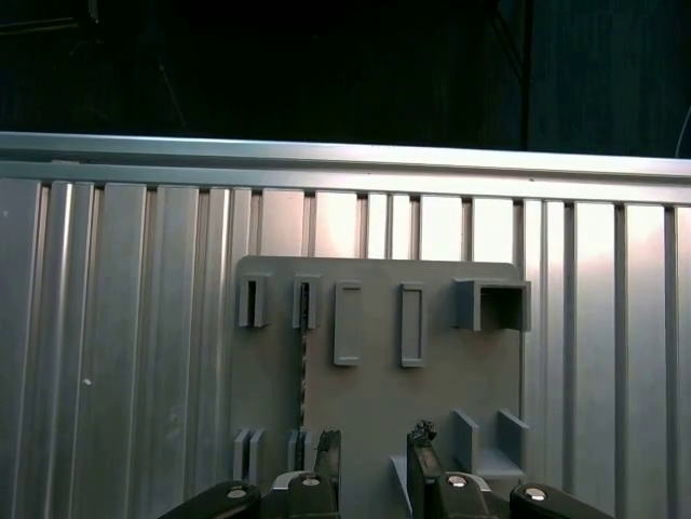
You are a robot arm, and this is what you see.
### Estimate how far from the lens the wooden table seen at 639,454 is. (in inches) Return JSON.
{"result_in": null}

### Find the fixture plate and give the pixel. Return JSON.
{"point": [379, 400]}

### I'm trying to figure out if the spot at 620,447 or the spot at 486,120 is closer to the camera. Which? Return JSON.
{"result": "spot at 620,447"}

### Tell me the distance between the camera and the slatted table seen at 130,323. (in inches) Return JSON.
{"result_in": 12.3}

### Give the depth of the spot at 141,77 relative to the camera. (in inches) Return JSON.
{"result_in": 44.6}

